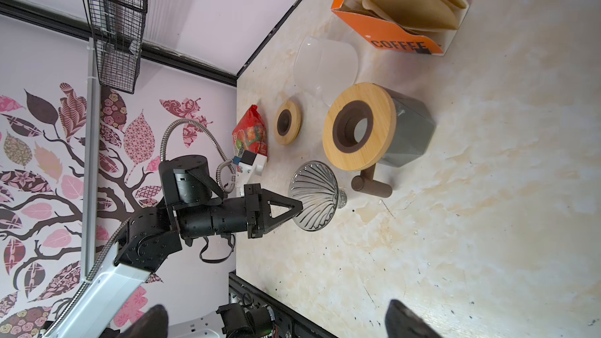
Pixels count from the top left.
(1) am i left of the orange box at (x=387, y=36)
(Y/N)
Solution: Y
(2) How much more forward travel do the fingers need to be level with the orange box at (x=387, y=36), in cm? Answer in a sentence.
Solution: The fingertips would come level with the orange box at (x=387, y=36) after a forward move of 30.0 cm.
